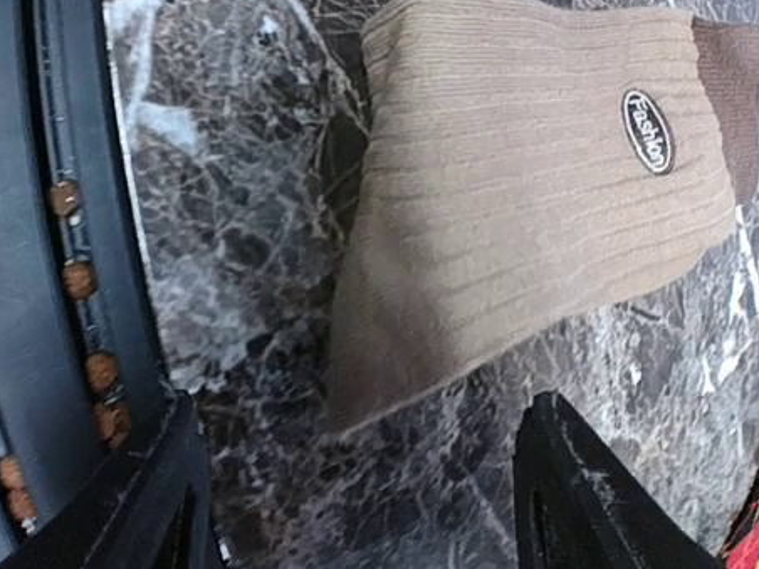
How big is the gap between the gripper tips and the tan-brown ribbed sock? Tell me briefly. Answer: Roughly 9.9 centimetres.
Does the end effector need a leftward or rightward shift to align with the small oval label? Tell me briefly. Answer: The answer is right.
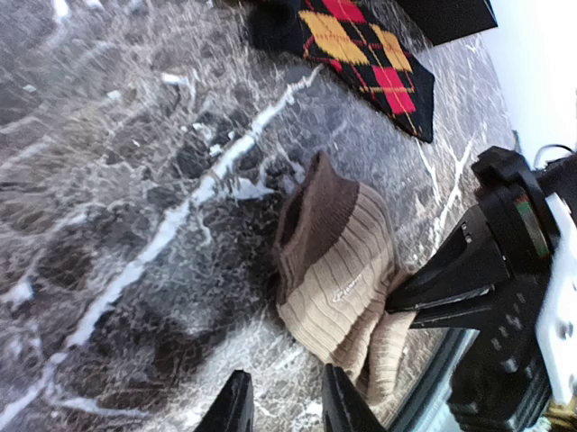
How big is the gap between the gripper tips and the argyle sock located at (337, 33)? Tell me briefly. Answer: Roughly 17.8 centimetres.
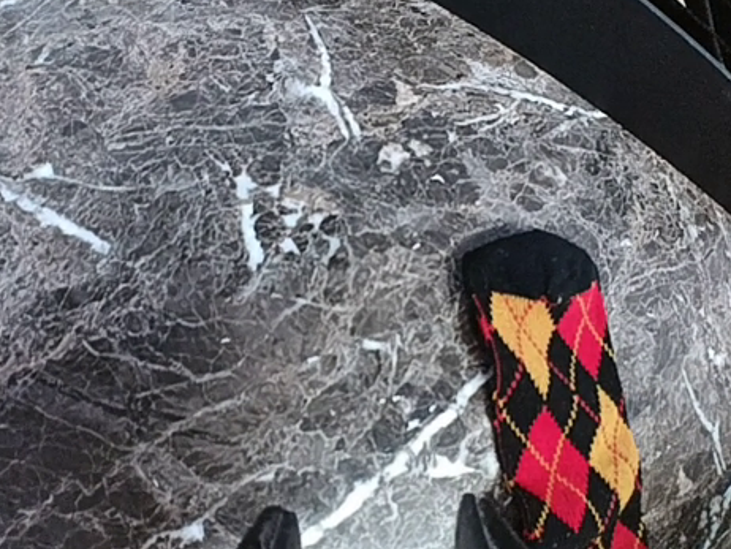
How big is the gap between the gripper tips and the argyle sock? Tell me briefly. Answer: Roughly 14.4 centimetres.
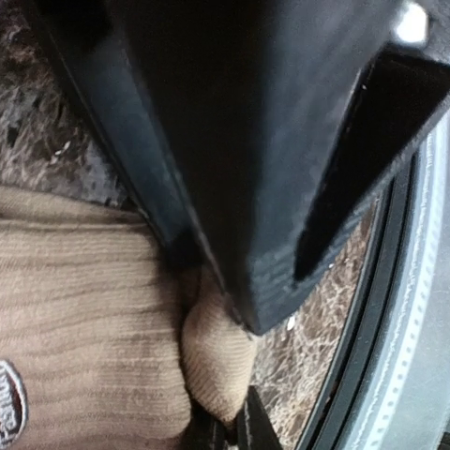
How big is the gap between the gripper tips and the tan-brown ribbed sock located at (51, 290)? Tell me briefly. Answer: Roughly 6.3 centimetres.
